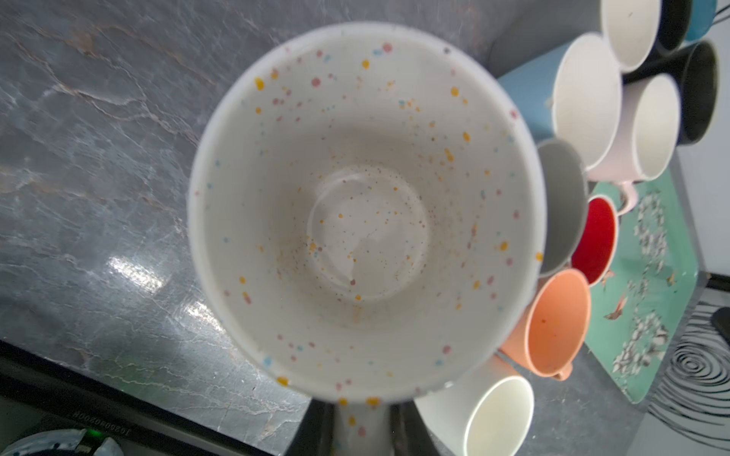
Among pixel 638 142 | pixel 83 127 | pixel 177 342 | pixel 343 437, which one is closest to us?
pixel 343 437

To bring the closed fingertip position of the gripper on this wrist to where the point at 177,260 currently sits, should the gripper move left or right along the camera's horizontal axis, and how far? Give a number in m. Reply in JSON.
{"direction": "left", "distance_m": 0.129}

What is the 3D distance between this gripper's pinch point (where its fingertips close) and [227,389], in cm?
16.7

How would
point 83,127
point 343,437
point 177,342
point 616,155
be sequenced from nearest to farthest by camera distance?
point 343,437 < point 83,127 < point 177,342 < point 616,155

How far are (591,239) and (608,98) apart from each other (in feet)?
0.47

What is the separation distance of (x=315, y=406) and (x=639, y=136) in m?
0.37

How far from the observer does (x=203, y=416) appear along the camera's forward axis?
7.80 inches

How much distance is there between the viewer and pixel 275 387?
0.718 feet

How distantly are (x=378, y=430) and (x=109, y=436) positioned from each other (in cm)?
21.7

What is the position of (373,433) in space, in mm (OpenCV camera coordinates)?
(3, 46, 62)

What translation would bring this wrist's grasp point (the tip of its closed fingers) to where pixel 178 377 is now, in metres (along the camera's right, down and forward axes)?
(-0.135, 0.050, 0.094)

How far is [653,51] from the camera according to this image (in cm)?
22.0

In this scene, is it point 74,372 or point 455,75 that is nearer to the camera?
point 455,75

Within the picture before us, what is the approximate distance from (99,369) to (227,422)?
9.6 centimetres

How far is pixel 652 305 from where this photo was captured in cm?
49.8

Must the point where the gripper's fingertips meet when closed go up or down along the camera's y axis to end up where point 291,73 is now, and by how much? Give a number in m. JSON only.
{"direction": "up", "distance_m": 0.089}

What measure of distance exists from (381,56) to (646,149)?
328mm

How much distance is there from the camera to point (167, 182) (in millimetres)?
171

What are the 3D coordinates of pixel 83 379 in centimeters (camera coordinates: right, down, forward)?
(-18.3, 9.0, 16.6)

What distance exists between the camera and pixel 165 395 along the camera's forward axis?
18.6 cm

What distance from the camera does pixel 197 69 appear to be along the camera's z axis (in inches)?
6.70

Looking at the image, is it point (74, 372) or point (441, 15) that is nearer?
point (74, 372)

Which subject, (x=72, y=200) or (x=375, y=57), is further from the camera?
(x=72, y=200)

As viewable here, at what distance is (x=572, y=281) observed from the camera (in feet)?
0.74

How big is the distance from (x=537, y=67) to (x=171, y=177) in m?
0.26

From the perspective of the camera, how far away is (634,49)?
0.674ft

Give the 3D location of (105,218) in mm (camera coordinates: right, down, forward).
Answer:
(-162, -8, 161)
